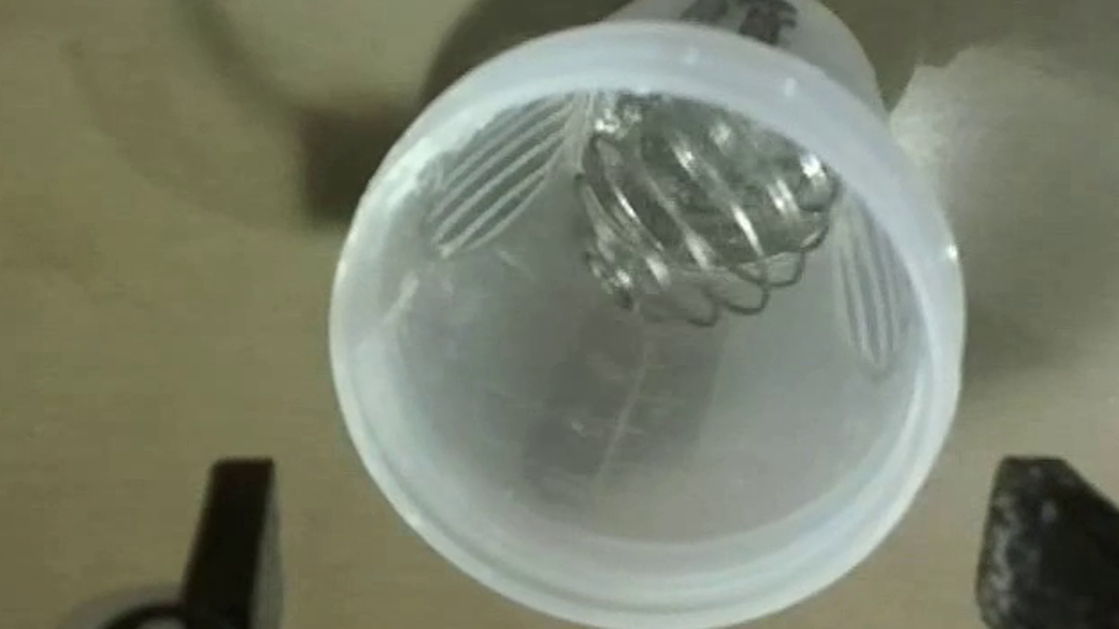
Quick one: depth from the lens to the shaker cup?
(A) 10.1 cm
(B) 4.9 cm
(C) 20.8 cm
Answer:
(C) 20.8 cm
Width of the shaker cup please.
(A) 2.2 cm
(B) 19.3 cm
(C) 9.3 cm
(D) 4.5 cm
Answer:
(C) 9.3 cm
